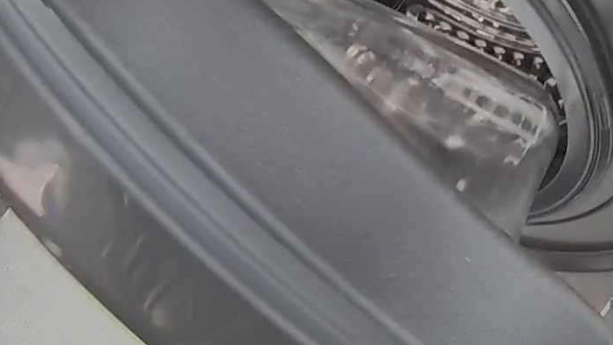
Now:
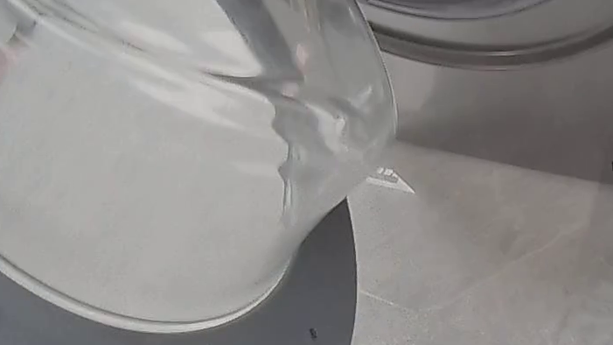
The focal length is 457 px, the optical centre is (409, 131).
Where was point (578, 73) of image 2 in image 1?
[580, 279]
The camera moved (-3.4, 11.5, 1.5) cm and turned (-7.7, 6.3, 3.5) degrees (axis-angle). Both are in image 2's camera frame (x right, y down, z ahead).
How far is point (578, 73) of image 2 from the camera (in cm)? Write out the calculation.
Match in image 1: (580, 279)
Lens distortion: too large to triangulate
Estimated depth ≈ 36.9 cm
